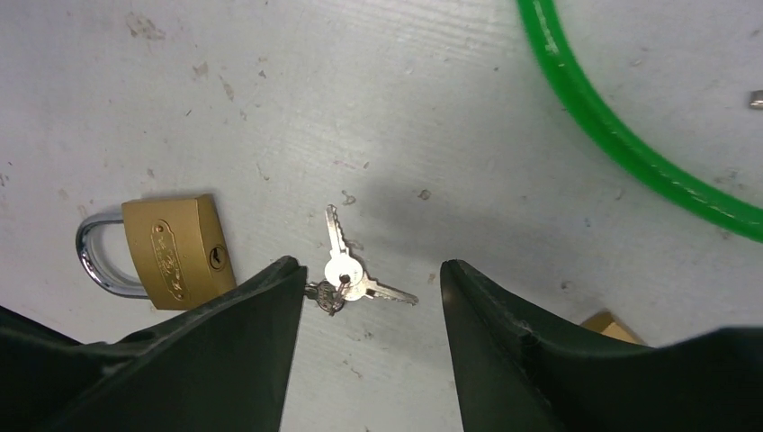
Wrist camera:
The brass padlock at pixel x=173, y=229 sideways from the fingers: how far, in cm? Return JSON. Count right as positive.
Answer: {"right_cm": -10.6}
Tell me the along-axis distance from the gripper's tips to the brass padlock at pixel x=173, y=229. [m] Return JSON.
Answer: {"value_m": 0.045}
